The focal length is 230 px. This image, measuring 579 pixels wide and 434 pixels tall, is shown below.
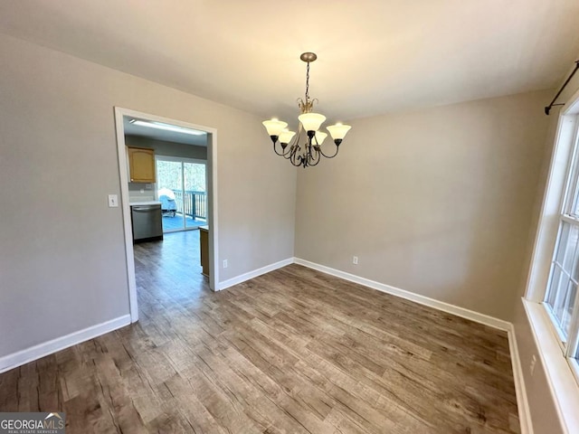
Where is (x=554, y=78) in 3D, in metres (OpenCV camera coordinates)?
(2.25, -1.18, 1.96)

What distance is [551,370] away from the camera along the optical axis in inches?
48.9

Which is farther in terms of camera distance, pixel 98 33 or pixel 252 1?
pixel 98 33

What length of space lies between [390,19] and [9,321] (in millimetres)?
3458

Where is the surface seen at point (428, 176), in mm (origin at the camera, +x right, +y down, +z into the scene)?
(1725, -500, 2859)

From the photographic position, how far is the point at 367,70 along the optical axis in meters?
1.96

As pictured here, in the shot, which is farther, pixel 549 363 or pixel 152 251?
pixel 152 251

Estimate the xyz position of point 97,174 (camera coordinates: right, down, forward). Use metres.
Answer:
(-1.76, -0.39, 2.10)

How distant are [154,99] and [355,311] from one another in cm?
327

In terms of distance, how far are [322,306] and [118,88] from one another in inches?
125

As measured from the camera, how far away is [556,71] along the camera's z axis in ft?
6.09

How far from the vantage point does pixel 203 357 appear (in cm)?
202

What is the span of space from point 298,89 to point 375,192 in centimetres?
177

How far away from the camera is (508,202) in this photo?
240 cm

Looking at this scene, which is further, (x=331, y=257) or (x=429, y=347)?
(x=331, y=257)

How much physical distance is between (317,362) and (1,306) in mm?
2531

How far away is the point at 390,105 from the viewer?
279cm

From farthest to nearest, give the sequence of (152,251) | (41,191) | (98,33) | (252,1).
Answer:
1. (152,251)
2. (41,191)
3. (98,33)
4. (252,1)

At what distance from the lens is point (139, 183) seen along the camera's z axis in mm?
5969

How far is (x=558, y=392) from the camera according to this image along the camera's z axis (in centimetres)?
111

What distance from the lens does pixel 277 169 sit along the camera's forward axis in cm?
385

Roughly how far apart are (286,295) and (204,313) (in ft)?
3.51

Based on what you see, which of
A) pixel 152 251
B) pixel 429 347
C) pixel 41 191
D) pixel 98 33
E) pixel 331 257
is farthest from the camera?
pixel 152 251
